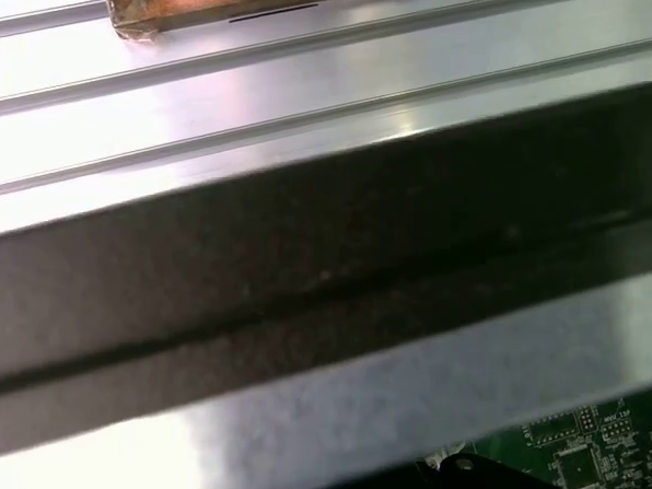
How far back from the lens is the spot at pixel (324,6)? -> Roughly 21.3cm.
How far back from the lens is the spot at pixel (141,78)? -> Roughly 20.3cm.
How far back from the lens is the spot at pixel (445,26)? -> Roughly 21.7cm.
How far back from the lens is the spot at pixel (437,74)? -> Roughly 21.3cm.
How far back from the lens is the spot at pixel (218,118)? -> Roughly 20.3cm.
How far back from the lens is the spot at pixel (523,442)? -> Roughly 17.0cm.
